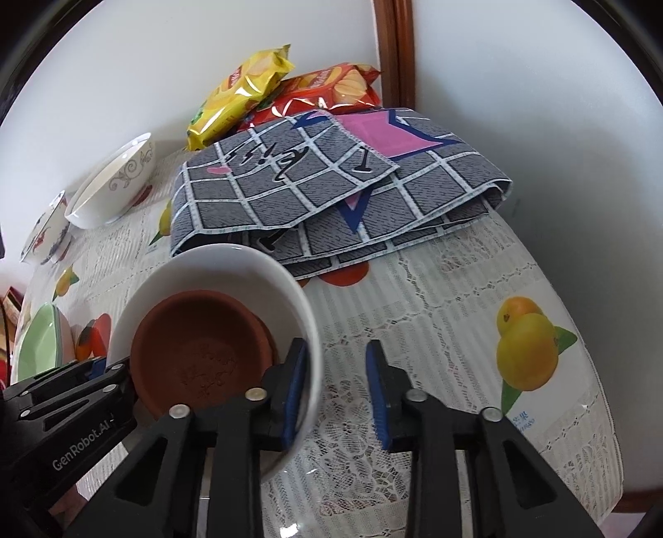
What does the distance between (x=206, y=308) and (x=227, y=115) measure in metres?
0.281

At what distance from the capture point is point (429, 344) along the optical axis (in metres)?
0.141

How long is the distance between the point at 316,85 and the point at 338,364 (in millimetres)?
313

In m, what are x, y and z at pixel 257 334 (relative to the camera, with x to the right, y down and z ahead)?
(-0.035, 0.023, 0.109)

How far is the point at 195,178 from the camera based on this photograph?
0.590 feet

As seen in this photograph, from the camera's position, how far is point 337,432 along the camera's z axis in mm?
121

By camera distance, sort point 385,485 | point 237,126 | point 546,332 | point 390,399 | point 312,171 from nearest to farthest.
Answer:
point 390,399, point 385,485, point 546,332, point 312,171, point 237,126

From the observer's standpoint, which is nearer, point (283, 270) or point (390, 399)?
point (390, 399)

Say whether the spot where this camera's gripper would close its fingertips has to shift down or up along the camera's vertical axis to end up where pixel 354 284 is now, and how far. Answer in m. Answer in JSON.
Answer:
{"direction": "up", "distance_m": 0.035}

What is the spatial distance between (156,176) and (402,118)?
0.375 m

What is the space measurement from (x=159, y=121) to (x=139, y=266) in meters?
0.326

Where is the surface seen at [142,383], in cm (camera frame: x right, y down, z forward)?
(-9.2, 4.8, 8.8)

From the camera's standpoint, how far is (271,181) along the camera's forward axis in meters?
0.193

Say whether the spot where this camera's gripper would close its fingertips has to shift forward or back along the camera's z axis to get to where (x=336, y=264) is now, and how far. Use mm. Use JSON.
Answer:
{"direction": "forward", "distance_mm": 40}

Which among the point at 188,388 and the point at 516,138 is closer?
the point at 188,388

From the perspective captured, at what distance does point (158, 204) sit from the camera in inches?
9.89

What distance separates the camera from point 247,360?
0.116 meters

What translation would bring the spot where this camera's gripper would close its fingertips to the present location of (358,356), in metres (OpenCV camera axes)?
(0.011, 0.006, 0.014)

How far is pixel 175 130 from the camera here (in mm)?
345

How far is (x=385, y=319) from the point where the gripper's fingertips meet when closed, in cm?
4.0

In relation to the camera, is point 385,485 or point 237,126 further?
point 237,126

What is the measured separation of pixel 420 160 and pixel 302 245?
0.374 feet

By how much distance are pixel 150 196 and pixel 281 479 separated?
37.6 centimetres

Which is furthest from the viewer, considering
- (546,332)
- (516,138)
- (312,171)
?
(516,138)

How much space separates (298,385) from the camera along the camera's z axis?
8.3cm

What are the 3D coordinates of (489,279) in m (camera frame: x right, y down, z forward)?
(0.108, -0.002, 0.158)

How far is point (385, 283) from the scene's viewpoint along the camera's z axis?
16.6 cm
